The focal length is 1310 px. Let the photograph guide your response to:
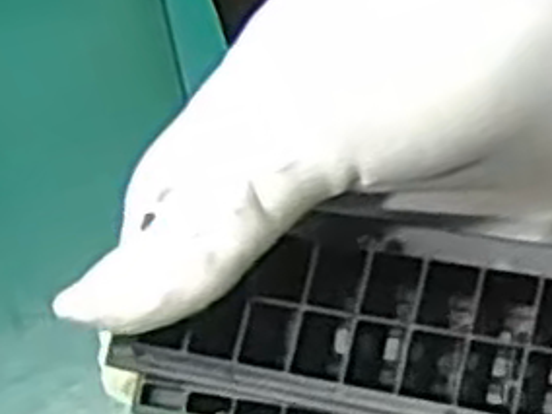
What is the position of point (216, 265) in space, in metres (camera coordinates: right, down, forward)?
(-0.011, 0.011, 0.241)

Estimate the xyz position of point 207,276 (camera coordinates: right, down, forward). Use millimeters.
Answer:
(-13, 13, 243)

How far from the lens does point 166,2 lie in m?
0.384

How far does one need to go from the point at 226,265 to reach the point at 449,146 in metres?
0.047

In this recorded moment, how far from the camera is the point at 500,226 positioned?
10.76 inches

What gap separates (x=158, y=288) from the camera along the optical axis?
0.245 meters

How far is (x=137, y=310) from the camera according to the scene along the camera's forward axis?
24.7 centimetres

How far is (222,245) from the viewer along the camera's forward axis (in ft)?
0.786

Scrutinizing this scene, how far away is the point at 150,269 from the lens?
24.7 centimetres

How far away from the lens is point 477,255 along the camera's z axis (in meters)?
0.248

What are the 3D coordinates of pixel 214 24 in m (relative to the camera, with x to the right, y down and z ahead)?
(-0.017, -0.053, 0.387)

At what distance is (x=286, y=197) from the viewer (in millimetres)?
233

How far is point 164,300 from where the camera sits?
0.802 feet
